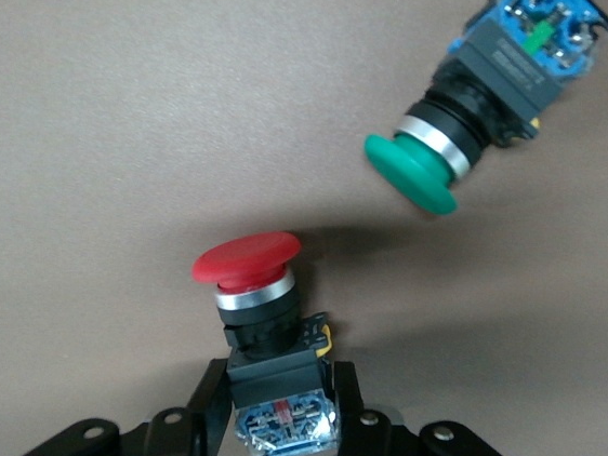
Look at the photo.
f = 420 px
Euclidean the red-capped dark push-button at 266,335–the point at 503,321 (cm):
10
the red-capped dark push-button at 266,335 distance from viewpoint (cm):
14
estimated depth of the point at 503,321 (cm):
17
